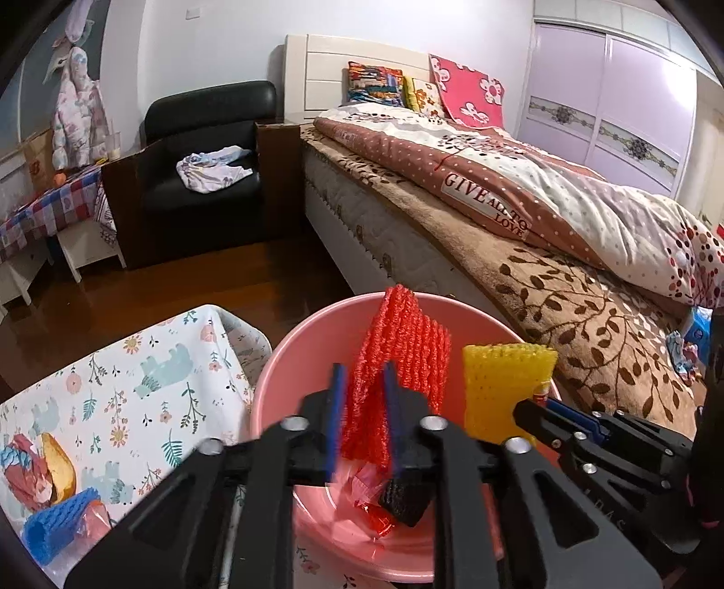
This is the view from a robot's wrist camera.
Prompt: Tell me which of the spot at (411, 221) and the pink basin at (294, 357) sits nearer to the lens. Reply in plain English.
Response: For the spot at (411, 221) versus the pink basin at (294, 357), closer to the camera is the pink basin at (294, 357).

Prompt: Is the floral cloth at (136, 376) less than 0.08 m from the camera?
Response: No.

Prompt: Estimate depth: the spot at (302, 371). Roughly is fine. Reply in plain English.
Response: The estimated depth of the spot at (302, 371) from the camera is 0.20 m.

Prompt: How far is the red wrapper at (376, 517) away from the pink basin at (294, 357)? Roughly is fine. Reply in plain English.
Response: The distance from the red wrapper at (376, 517) to the pink basin at (294, 357) is 0.23 m.

